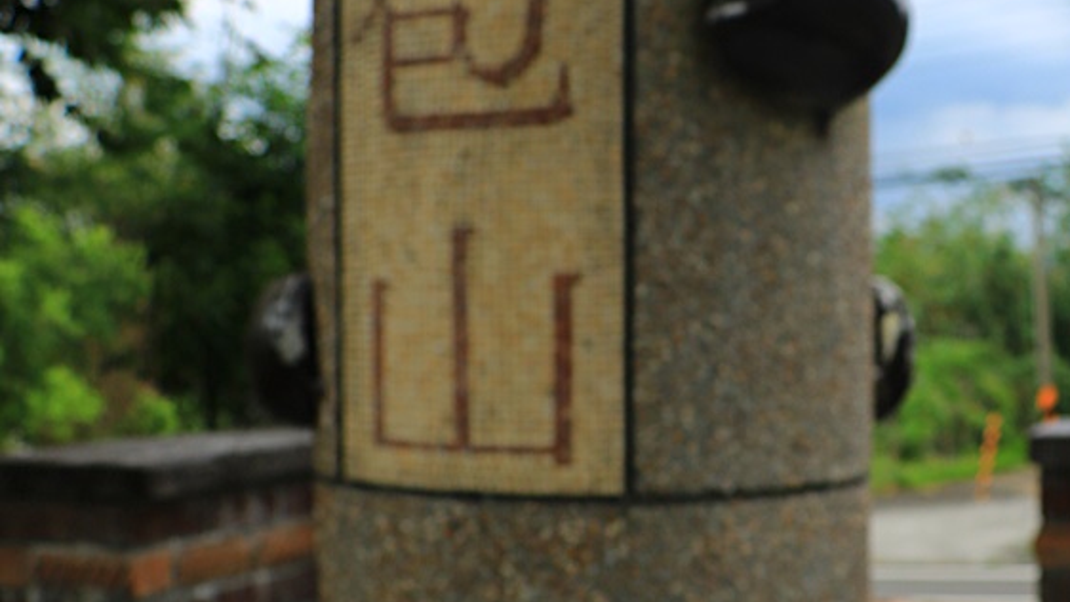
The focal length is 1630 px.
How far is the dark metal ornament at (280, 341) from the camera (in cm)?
334.0
